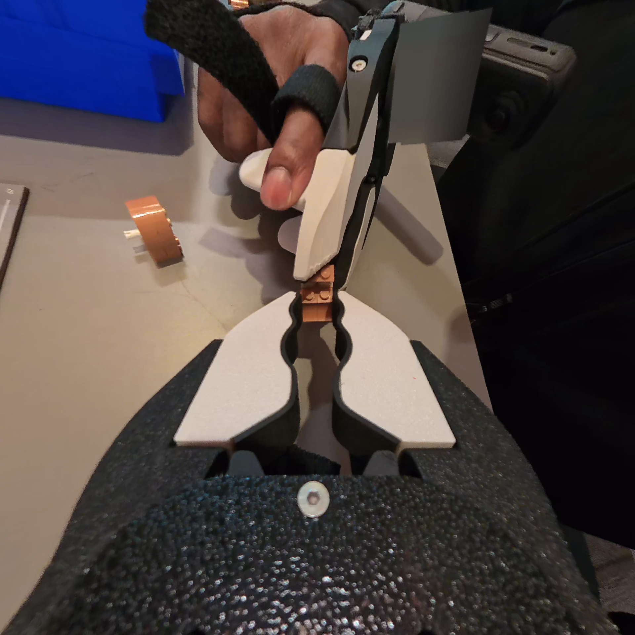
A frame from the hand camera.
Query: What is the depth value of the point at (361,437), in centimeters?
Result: Roughly 7 cm.
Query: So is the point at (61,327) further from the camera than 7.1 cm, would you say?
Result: yep
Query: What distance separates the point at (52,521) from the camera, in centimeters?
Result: 12 cm, roughly.
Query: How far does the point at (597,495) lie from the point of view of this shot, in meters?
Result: 0.19 m, roughly.
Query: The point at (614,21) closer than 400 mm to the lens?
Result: yep
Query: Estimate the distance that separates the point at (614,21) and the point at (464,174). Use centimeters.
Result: About 12 cm apart.
